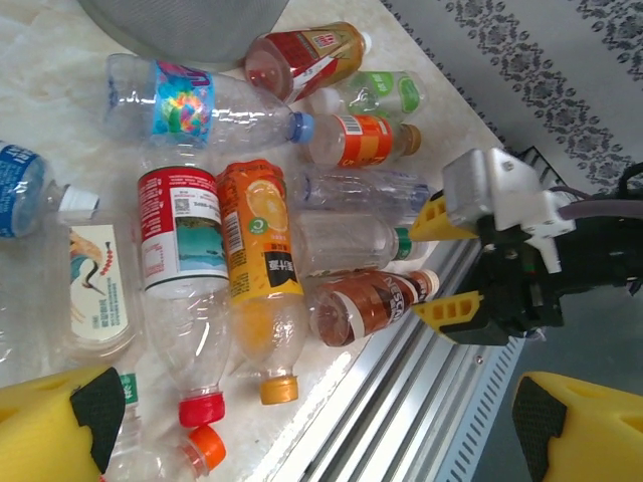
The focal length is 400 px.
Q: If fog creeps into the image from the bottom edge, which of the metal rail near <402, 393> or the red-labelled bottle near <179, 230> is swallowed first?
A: The metal rail.
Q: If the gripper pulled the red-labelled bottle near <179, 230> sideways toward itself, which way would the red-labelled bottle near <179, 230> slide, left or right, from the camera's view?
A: Right.
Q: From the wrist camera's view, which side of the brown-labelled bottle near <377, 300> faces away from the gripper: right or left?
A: Right.
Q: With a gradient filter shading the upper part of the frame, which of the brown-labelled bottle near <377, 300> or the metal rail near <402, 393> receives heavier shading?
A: The brown-labelled bottle.
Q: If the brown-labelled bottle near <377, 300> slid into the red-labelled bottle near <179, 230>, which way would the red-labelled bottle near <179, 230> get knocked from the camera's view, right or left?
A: Left.
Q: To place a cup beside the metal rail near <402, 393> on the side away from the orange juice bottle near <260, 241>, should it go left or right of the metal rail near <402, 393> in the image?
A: Right.
